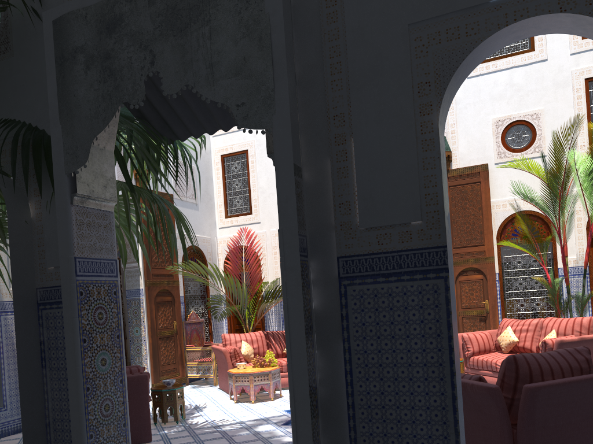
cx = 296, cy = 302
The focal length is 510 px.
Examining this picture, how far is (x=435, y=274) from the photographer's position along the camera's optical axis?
2000 millimetres

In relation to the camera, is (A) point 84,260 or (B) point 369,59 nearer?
(B) point 369,59

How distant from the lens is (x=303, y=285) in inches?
84.7

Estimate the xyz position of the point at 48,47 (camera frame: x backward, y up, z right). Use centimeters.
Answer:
(-242, 122, -118)

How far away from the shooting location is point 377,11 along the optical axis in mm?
2056

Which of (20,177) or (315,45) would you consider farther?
(20,177)

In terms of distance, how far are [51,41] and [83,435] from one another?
1872mm

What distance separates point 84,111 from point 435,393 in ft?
6.53

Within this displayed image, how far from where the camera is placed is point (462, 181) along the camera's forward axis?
628cm

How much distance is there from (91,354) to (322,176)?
139cm

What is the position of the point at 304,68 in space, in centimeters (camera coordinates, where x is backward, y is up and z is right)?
(-221, 102, 3)

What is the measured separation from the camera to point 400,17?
6.62 feet

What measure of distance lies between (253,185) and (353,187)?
561cm

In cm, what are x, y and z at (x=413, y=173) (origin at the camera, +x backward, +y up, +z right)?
(-202, 51, 47)

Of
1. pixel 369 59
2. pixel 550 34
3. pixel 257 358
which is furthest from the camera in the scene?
pixel 550 34

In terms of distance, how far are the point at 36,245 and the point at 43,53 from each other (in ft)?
3.49

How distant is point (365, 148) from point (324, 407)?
1116mm

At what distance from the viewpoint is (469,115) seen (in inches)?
247

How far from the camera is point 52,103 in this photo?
2.42 meters

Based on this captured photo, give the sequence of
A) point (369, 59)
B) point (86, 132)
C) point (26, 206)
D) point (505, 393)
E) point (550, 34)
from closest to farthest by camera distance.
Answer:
1. point (369, 59)
2. point (86, 132)
3. point (505, 393)
4. point (26, 206)
5. point (550, 34)

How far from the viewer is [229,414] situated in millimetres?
4792

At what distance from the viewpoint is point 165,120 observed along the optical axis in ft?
10.5

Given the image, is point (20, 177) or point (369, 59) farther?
point (20, 177)
